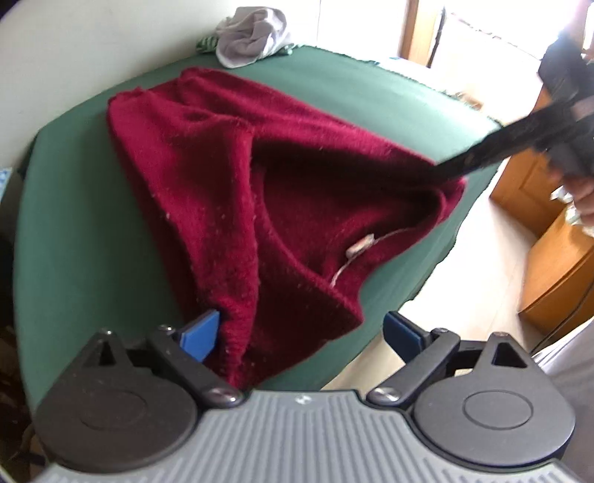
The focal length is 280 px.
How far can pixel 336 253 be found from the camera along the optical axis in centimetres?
19.6

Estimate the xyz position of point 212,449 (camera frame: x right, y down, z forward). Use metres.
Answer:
(-0.019, 0.040, 0.041)

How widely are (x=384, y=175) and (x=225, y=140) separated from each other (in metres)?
0.146

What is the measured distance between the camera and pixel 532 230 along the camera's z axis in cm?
130.1

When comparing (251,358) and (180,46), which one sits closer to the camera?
(251,358)

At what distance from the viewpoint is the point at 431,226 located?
0.209m

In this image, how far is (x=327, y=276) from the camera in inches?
7.28

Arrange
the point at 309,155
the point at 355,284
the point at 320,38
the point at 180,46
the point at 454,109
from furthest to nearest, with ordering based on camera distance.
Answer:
the point at 320,38 > the point at 180,46 > the point at 454,109 > the point at 309,155 > the point at 355,284

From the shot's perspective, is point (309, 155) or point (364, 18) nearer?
point (309, 155)

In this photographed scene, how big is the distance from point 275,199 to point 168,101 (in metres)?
0.333

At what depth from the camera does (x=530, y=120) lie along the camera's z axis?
0.138 metres

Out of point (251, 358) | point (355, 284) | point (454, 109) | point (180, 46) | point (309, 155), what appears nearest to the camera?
point (251, 358)

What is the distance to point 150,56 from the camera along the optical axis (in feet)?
1.854

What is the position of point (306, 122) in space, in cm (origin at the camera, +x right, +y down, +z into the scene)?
(-0.3, -13.4, 29.1)

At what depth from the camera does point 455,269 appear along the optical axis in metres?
1.175

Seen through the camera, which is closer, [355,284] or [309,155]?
[355,284]

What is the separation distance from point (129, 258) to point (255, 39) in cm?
60.3

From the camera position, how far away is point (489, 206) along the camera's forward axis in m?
1.456

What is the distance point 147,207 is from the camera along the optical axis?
231 millimetres

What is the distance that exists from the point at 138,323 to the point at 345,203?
0.189 metres

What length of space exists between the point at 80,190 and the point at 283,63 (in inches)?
19.36

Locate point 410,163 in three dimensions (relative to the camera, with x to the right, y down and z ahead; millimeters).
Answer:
(91, -72, 235)

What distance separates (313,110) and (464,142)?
231 millimetres
